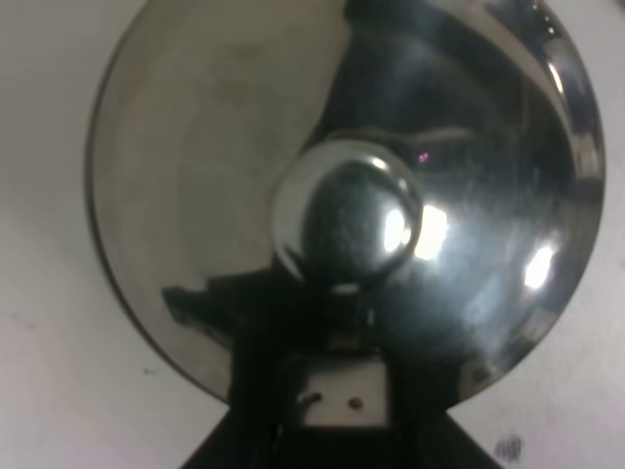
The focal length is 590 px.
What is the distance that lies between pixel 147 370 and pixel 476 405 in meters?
0.110

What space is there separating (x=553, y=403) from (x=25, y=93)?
19.2 centimetres

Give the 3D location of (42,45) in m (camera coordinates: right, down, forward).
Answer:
(-0.085, -0.060, 0.184)

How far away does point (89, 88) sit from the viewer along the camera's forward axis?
0.608 feet

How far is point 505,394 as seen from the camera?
0.622ft

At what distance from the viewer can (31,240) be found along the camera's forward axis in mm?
198

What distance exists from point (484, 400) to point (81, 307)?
13.6cm

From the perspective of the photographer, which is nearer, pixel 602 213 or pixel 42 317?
pixel 602 213

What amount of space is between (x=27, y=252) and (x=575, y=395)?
18.3 centimetres

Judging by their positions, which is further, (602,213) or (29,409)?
(29,409)

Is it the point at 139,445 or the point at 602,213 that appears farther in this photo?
the point at 139,445

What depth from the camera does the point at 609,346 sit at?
18.2 centimetres

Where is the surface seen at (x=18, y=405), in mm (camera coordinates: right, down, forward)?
(-106, 59, 212)

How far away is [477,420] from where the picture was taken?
192mm

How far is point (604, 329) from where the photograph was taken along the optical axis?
0.596 ft

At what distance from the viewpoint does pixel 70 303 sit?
20.1 cm

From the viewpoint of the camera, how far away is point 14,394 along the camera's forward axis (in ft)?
0.693
